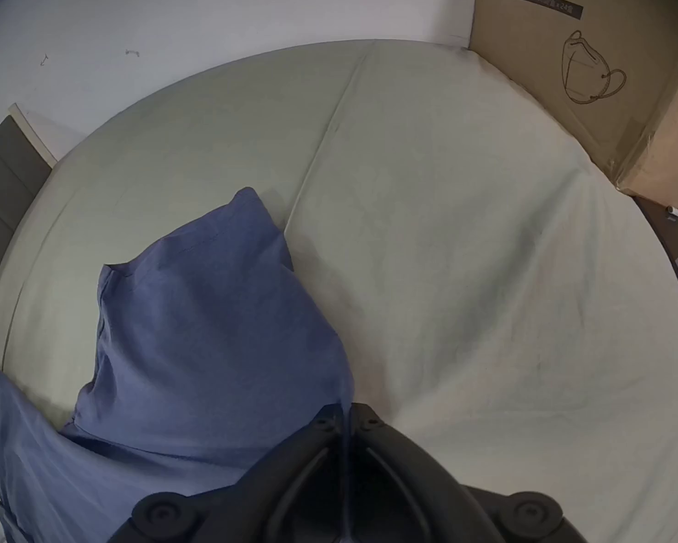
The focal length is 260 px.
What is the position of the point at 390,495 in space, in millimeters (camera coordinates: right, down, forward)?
(15, 64, 55)

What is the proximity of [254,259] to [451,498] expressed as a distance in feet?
0.527

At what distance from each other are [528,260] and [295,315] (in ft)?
0.531

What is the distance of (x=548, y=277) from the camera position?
145mm

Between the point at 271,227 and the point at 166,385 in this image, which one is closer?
the point at 166,385

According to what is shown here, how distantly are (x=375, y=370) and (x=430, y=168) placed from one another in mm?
170

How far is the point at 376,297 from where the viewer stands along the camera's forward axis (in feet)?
0.487

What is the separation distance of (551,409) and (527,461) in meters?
0.034

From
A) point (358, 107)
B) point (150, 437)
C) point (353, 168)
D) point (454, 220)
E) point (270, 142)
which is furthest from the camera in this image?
point (358, 107)

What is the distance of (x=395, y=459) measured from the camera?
6.1cm

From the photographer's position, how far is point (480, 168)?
7.99 inches

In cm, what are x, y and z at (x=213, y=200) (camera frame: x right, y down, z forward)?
(-10.9, -6.4, 20.7)

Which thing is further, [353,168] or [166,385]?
[353,168]

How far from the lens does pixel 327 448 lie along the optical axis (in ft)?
0.231

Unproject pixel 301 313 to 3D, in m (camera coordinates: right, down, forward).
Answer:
(-0.021, 0.024, 0.145)

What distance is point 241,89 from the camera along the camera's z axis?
356 millimetres

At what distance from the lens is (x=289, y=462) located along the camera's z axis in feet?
0.197

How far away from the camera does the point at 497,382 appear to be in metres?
0.117

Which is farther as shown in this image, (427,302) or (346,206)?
(346,206)

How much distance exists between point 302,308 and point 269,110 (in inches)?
10.89

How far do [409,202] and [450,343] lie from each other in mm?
105

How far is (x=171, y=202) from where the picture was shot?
0.217 m

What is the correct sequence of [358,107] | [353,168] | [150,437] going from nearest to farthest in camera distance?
[150,437]
[353,168]
[358,107]
